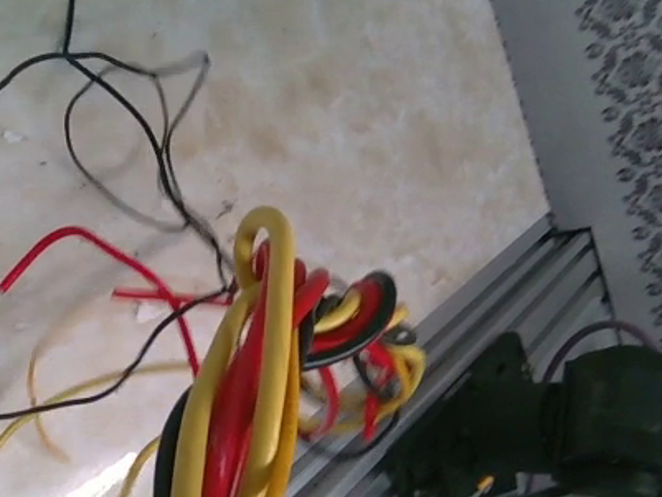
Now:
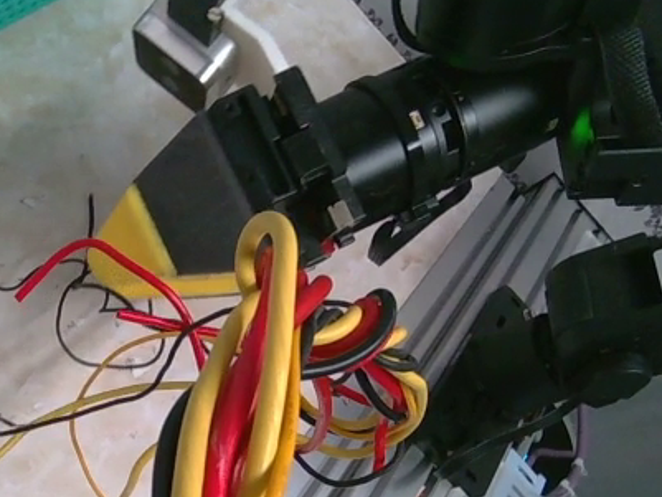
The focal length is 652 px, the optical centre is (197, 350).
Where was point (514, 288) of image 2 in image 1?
[521, 336]
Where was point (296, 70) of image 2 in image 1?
moved
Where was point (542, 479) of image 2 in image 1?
out of view
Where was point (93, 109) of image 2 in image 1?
out of view
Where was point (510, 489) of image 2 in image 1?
out of view
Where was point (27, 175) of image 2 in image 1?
[83, 35]
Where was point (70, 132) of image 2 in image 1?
[146, 0]
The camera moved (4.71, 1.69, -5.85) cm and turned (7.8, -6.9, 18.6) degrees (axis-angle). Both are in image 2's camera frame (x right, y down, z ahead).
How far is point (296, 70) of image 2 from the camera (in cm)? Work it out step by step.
Match in image 1: it moved, so can't triangulate
Depth by eye ~ 22.5 cm
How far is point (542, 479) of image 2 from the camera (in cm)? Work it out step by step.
Match in image 1: out of view, so can't triangulate
Depth by eye ~ 49.7 cm
